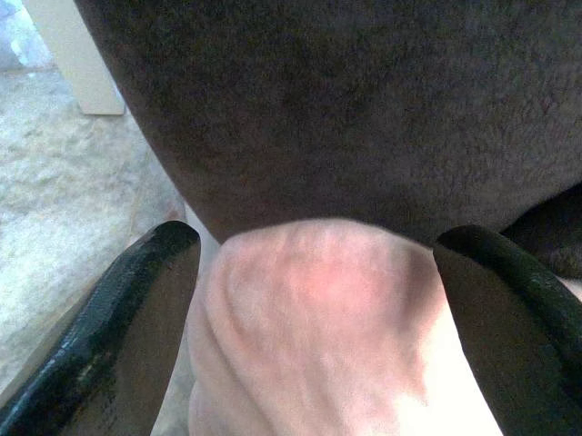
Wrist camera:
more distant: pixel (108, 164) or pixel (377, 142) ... Pixel (108, 164).
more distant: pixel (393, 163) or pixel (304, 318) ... Pixel (393, 163).
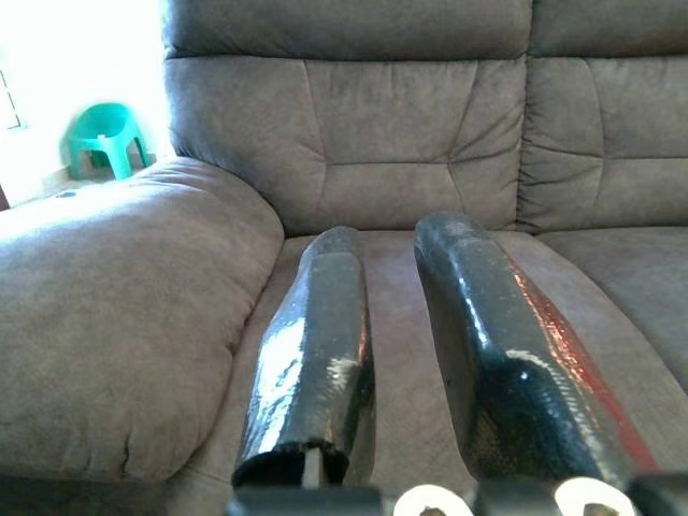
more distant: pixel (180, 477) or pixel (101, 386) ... Pixel (180, 477).
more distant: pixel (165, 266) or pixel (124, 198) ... Pixel (124, 198).
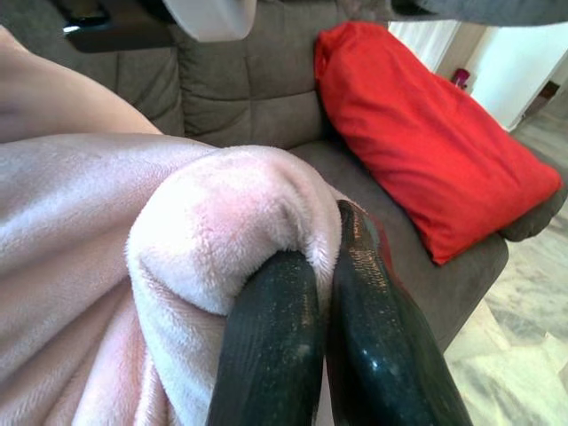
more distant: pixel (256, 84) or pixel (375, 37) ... Pixel (375, 37).
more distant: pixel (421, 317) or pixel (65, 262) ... Pixel (65, 262).
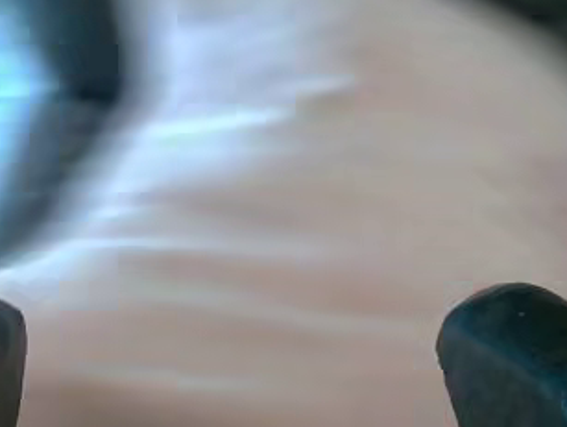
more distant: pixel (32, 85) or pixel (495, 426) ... Pixel (32, 85).
